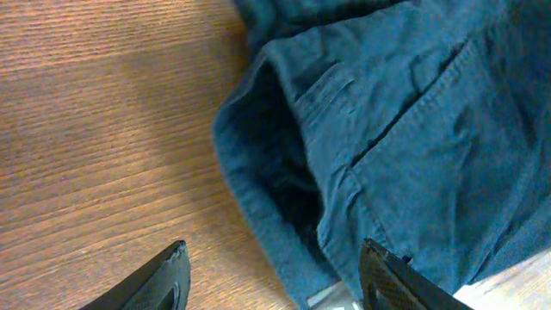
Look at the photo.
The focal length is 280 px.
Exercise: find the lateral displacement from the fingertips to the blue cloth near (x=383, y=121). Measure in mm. Right: 84 millimeters.
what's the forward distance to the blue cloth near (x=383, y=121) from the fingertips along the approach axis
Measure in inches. Around 5.4 inches.
